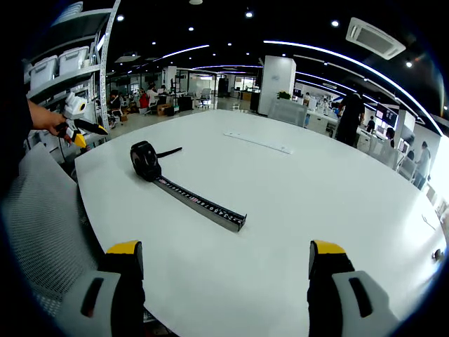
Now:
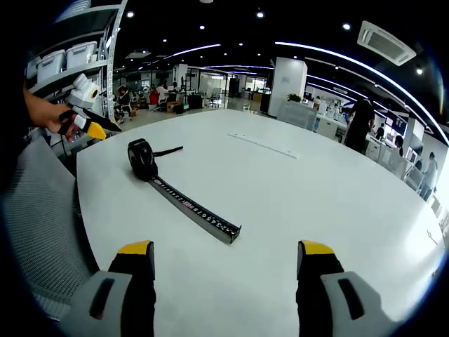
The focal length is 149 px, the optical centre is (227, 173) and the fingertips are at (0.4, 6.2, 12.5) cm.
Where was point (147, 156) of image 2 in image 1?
[151, 158]
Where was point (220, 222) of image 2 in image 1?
[227, 213]
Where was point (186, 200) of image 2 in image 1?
[192, 196]
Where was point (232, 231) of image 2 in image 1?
[239, 220]
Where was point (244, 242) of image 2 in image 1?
[250, 230]
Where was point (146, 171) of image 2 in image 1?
[151, 172]
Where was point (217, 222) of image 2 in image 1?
[224, 214]
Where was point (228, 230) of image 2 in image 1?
[235, 220]
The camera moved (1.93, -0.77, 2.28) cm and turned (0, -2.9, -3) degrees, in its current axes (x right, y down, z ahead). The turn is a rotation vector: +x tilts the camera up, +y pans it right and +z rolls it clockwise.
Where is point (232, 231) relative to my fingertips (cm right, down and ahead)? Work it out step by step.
Same point in image 1: (239, 220)
Lens distortion: small
Corrected for the turn = (239, 220) rotated by (0, 2.9, 3) degrees = (244, 221)
Disparity in x = 244 - 232 = 12 px
Pixels from centre = 244 - 227 = 17 px
Depth = (focal length * move right - pixels from centre * move ahead) / disparity = (149 * 1.93 - 17 * 2.28) / 12 = (287.57 - 38.76) / 12 = 248.81 / 12 = 20.7 cm
Right of the camera ~ 0.8 cm
Down from the camera ~ 8.5 cm
Offset = (right, down, depth) - fingertips = (0.8, 8.5, 20.7) - (0.4, 6.2, 12.5) = (0.4, 2.3, 8.2) cm
Would the fingertips close on that exact spot? no
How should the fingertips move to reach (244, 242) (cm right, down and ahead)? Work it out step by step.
Same point in image 1: (250, 230)
Lens distortion: small
Corrected for the turn = (250, 230) rotated by (0, 2.9, 3) degrees = (255, 232)
Disparity in x = 255 - 244 = 11 px
Pixels from centre = 255 - 227 = 28 px
Depth = (focal length * move right - pixels from centre * move ahead) / disparity = (149 * 1.93 - 28 * 2.28) / 11 = (287.57 - 63.84) / 11 = 223.73 / 11 = 20.3 cm
Right of the camera ~ 2.6 cm
Down from the camera ~ 10.2 cm
Offset = (right, down, depth) - fingertips = (2.6, 10.2, 20.3) - (0.4, 6.2, 12.5) = (2.2, 4.0, 7.8) cm
Would the fingertips close on that exact spot? no
